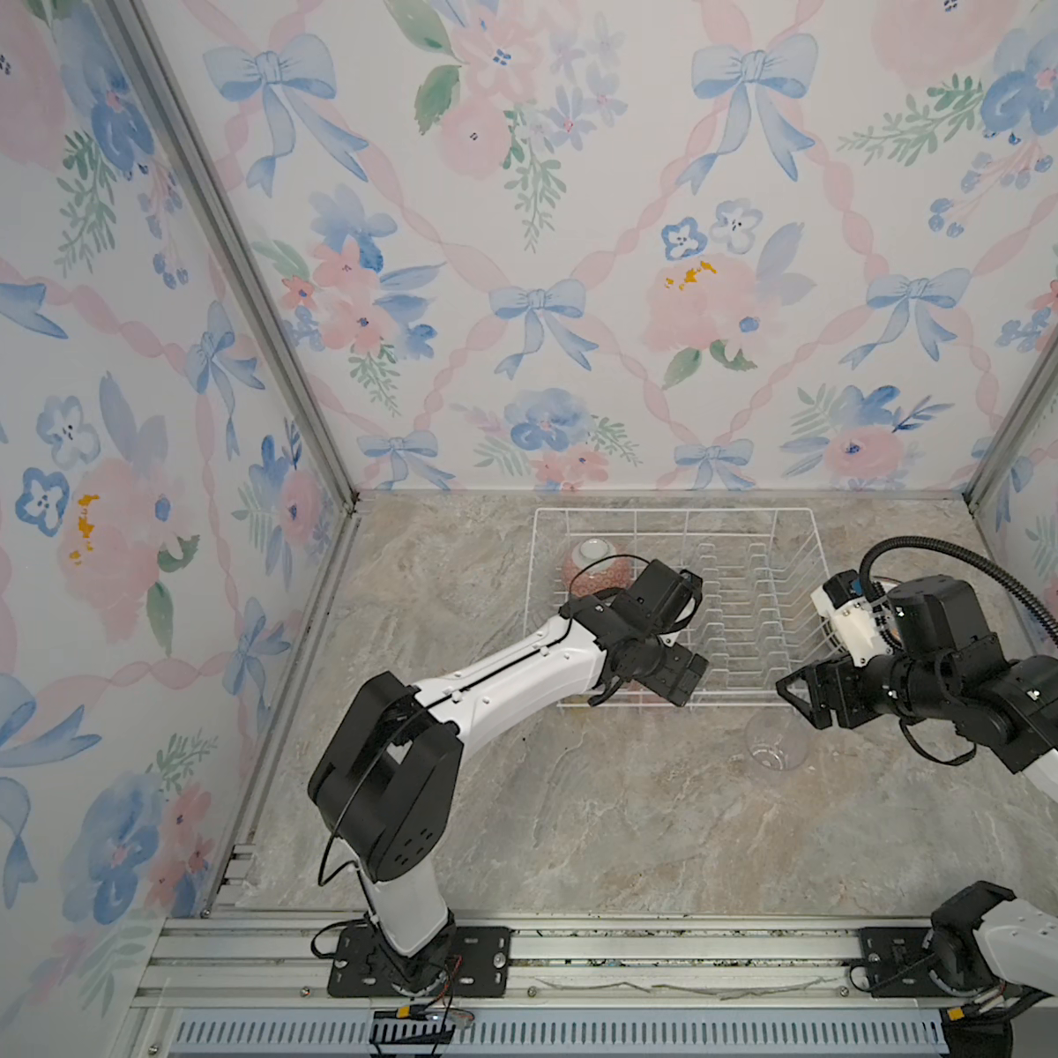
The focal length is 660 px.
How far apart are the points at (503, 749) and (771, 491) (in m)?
0.695
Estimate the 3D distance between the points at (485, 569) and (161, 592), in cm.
46.6
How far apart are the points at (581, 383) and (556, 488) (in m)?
0.240
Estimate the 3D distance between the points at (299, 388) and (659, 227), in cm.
61.3
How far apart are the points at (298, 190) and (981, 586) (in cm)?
117.1
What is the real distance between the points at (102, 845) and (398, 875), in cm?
43.5
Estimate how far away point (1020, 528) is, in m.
1.138
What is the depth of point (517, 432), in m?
1.161
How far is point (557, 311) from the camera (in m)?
0.990
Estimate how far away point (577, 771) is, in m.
0.903
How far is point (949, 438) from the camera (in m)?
1.175
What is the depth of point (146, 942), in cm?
76.6
